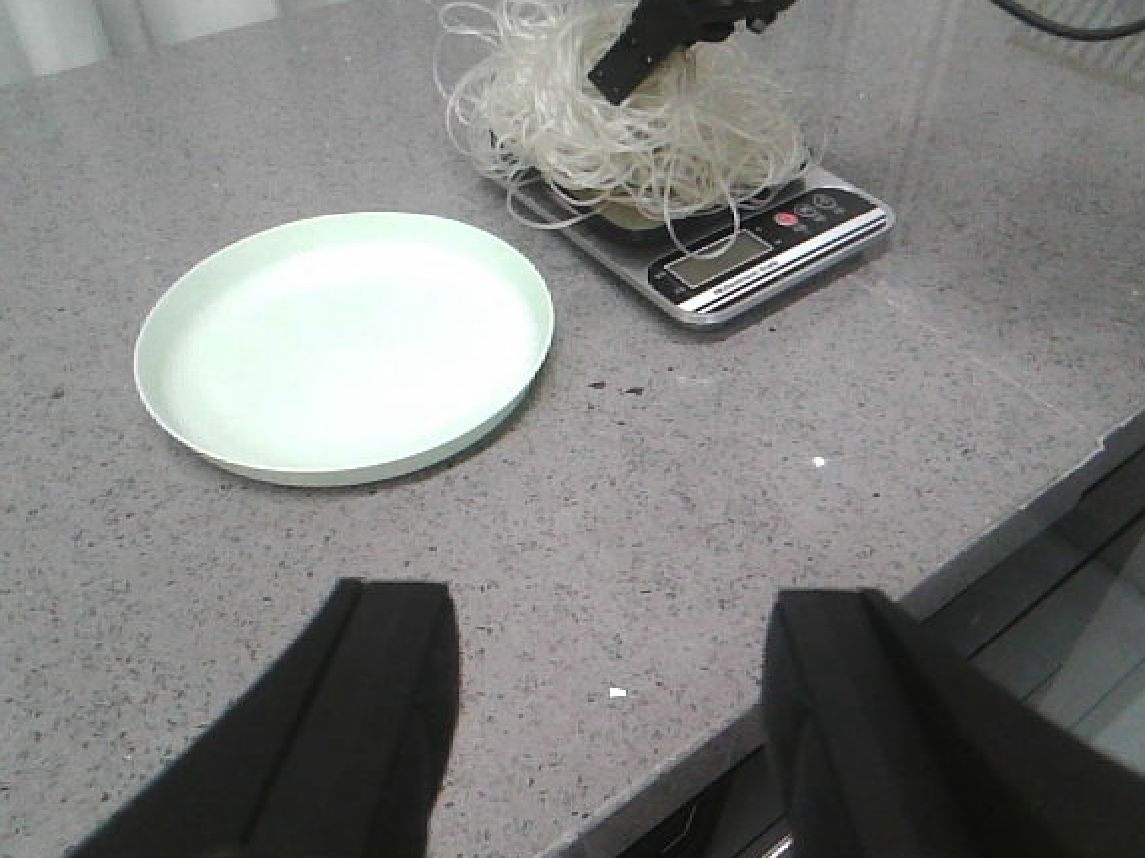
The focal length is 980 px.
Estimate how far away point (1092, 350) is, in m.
0.464
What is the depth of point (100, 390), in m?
0.440
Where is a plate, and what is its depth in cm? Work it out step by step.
Position in the image: (340, 346)
Edge pixels: (136, 385), (553, 316)
Apparent size = sqrt((553 - 136)**2 + (385 - 316)**2) = 423 px
Actual size ~ 17.8 cm
Depth = focal length * actual size / apparent size = 980 * 17.8 / 423 = 41.2 cm
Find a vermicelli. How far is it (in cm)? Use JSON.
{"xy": [617, 118], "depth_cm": 45.2}
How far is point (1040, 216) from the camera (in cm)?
54.9
